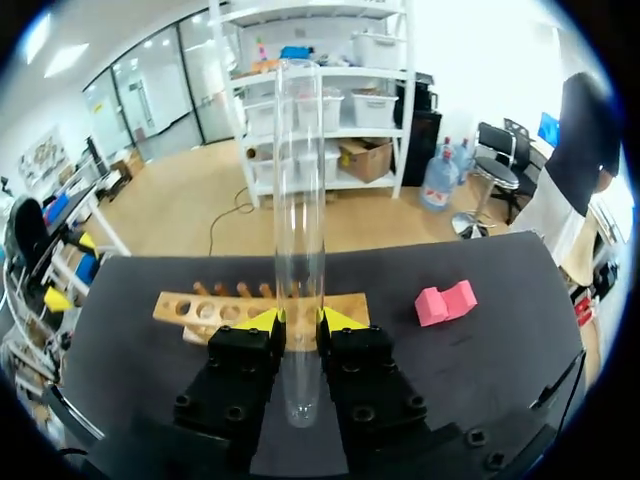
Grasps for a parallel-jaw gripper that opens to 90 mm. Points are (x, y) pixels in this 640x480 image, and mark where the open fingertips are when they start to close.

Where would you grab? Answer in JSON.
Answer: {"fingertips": [[437, 283], [451, 332]]}

